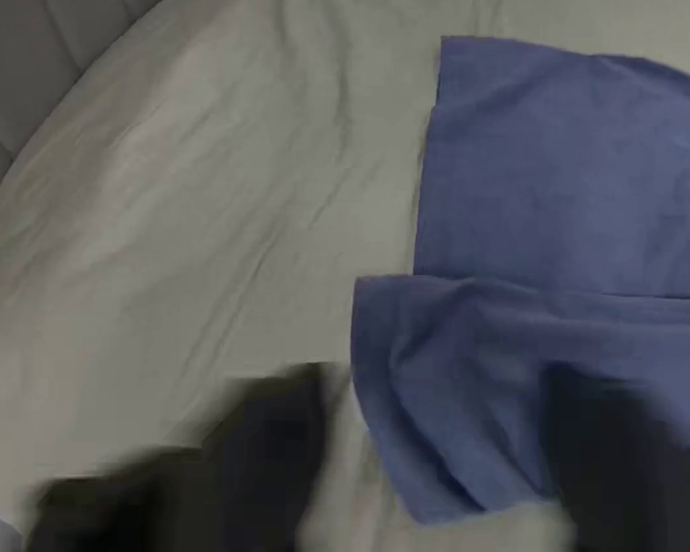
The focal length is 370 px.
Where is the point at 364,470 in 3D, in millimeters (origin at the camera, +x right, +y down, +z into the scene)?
(5, 99, 177)

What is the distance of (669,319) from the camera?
166mm

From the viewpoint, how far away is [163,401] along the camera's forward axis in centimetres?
20.8

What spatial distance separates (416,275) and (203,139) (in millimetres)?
218

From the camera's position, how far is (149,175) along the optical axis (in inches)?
11.45

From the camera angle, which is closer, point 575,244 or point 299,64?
point 575,244

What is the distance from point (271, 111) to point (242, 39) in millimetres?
157

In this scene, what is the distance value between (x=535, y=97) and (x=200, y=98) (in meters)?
0.31

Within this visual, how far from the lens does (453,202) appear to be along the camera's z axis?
0.752 feet

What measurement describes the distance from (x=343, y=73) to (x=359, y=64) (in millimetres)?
20

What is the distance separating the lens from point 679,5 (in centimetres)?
33.3

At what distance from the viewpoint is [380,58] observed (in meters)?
0.31

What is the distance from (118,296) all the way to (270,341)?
125 mm

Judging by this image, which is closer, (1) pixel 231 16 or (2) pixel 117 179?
(2) pixel 117 179

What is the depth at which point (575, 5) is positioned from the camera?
334 mm

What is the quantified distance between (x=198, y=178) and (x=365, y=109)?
0.476 ft

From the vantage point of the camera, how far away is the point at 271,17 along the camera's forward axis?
0.39 m

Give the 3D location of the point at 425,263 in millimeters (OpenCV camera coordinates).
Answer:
(47, -7, 217)

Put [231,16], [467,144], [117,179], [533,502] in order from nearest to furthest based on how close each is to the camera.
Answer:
[533,502] < [467,144] < [117,179] < [231,16]

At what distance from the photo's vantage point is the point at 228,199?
10.38 inches

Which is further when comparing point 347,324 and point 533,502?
point 347,324

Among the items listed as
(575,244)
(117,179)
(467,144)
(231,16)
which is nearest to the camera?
(575,244)

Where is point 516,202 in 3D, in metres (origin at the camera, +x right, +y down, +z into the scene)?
(0.110, -0.046, 0.221)
